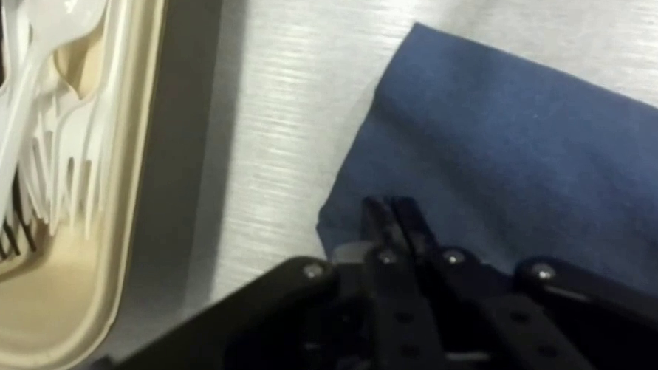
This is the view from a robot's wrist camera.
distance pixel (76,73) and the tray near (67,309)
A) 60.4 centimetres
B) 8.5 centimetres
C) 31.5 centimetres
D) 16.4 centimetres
B
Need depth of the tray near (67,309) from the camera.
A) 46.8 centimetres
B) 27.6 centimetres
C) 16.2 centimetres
C
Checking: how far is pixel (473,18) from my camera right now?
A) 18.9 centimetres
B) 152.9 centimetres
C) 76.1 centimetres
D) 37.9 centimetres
A
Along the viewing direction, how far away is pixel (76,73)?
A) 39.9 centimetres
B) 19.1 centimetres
B
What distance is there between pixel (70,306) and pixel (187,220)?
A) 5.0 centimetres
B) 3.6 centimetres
A
